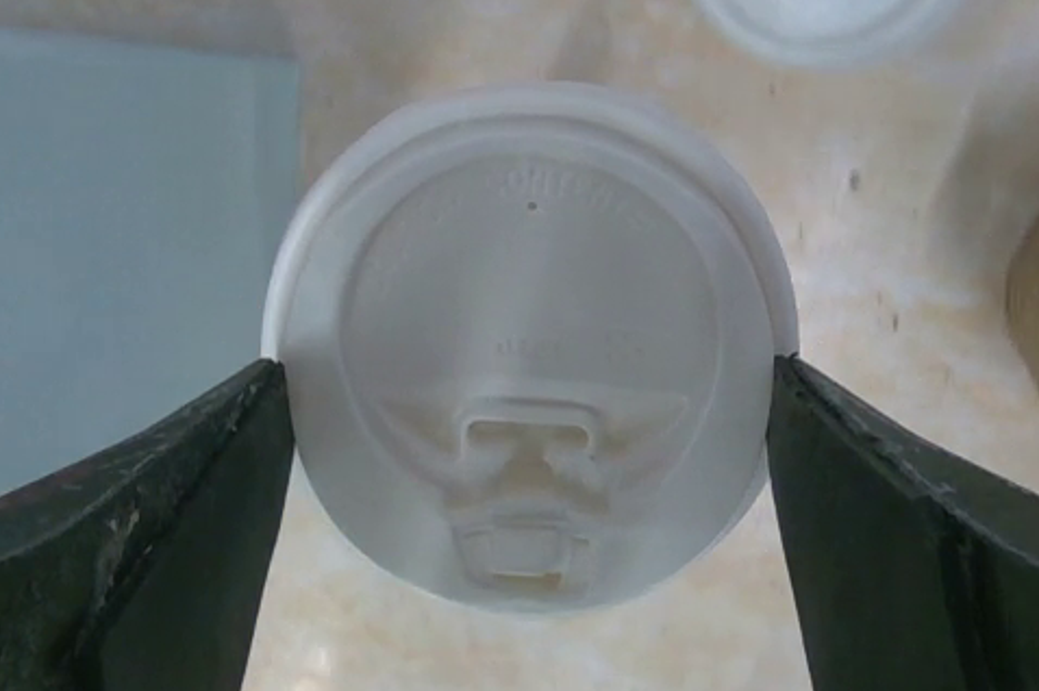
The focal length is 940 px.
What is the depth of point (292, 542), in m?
0.389
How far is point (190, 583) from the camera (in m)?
0.102
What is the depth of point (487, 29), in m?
0.338
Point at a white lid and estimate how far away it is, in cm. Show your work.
Pixel: (527, 320)
Endpoints: (464, 600), (589, 85)
Span in the image = √((589 − 464)² + (600 − 85)²) = 530 px
Physical span ≈ 8.4 cm
Distance from the camera = focal length × physical span / span in the image = 940 × 8.4 / 530 = 14.9 cm
